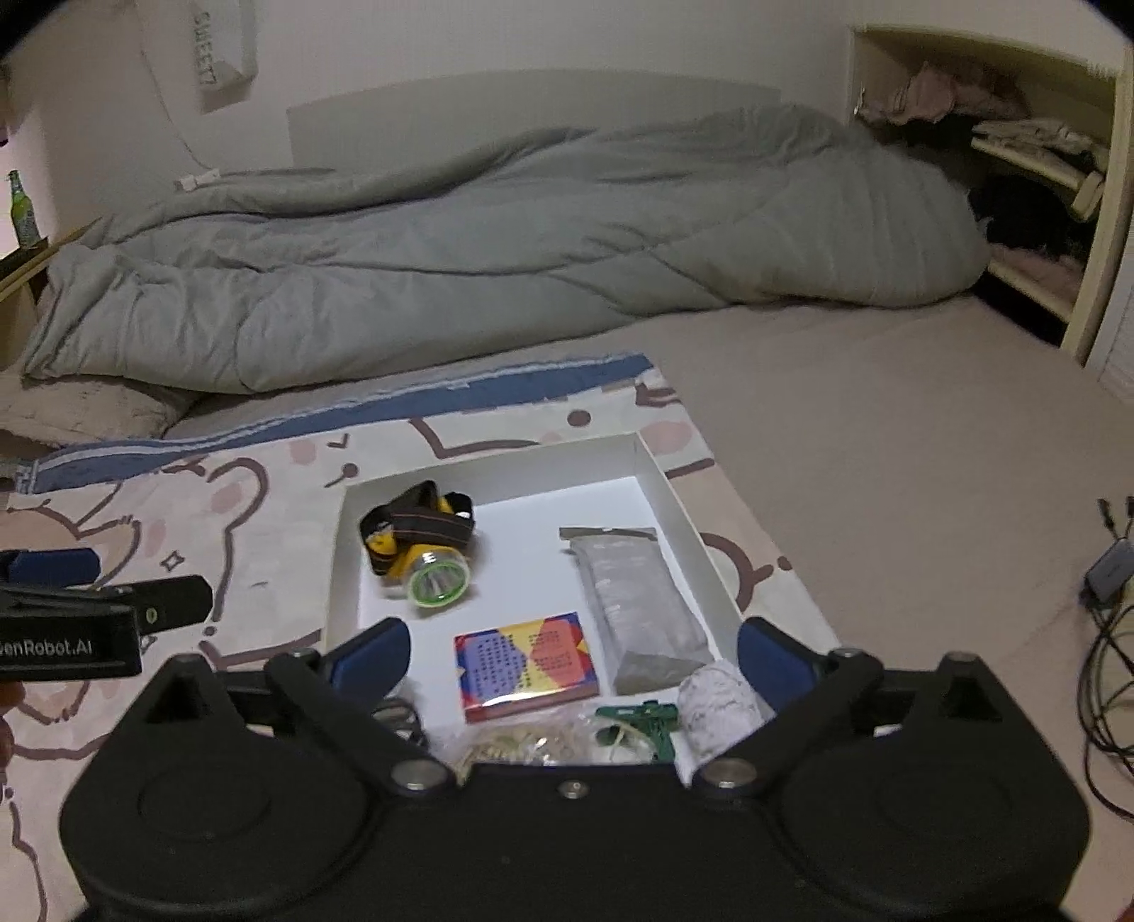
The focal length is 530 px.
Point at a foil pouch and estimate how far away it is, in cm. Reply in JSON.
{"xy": [633, 596], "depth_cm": 37.3}
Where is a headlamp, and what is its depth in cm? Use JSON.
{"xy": [421, 550], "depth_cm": 37.5}
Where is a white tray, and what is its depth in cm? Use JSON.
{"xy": [534, 552], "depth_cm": 43.8}
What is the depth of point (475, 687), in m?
0.32
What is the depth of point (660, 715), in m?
0.30
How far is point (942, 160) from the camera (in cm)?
82.2
